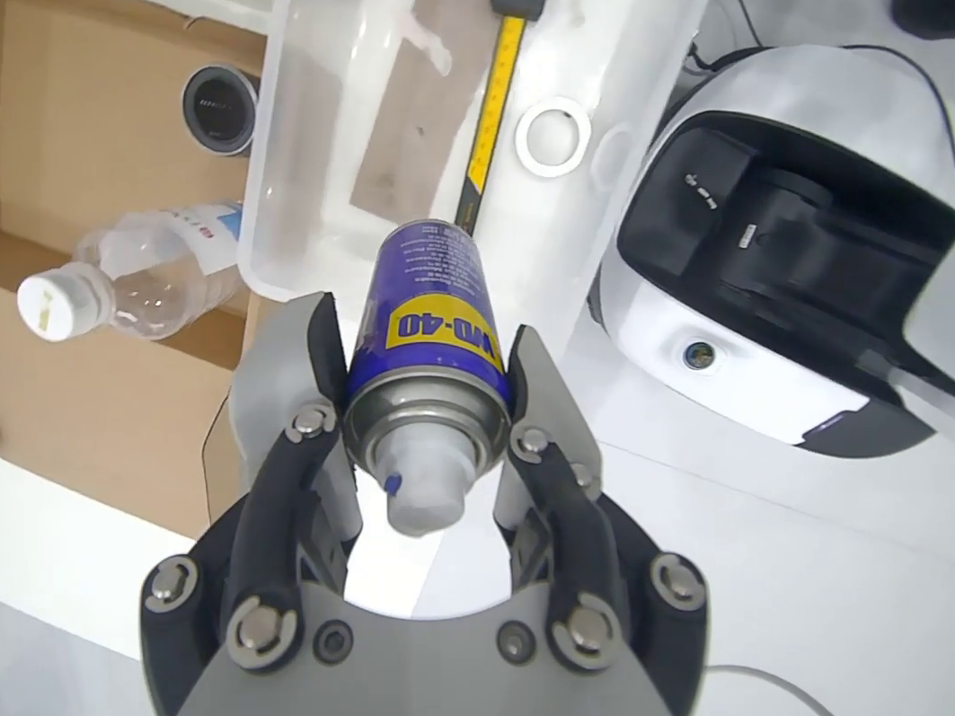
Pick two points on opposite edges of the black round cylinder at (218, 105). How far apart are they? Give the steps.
Actual size ≈ 4.9 cm
Endpoints: (214, 153), (222, 65)
Size in the image = √((222 − 214)² + (153 − 65)²) = 88 px
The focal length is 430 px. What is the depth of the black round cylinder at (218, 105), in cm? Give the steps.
Depth = focal length × actual size / size in the image = 430 × 4.9 / 88 = 23.9 cm
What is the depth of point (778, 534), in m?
1.181
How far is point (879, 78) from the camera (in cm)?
55.9
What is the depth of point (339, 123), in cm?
30.5
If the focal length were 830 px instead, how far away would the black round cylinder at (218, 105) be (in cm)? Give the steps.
Depth = focal length × actual size / size in the image = 830 × 4.9 / 88 = 46.2 cm
